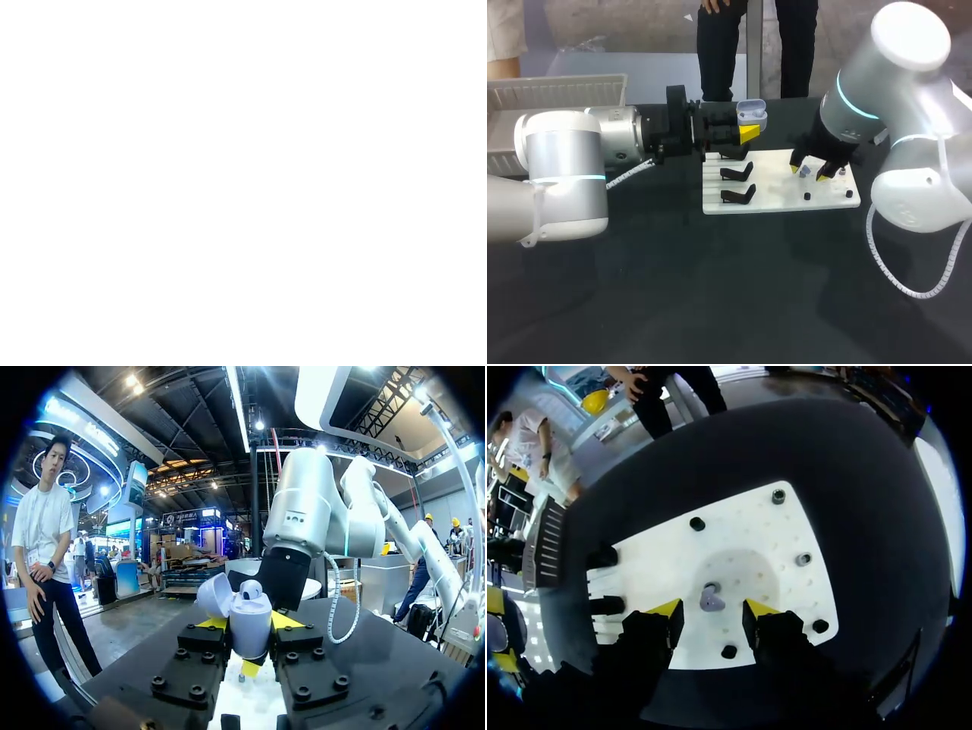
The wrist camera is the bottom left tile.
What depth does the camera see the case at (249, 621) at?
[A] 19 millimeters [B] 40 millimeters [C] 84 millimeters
C
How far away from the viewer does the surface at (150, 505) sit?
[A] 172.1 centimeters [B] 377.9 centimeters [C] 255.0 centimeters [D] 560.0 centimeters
D
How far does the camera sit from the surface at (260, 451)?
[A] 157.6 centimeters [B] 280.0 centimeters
B
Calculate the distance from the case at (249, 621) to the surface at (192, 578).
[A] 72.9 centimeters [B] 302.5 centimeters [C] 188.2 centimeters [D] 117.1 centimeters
B
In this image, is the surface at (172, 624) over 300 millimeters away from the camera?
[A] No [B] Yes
B
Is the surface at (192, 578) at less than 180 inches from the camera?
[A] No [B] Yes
B
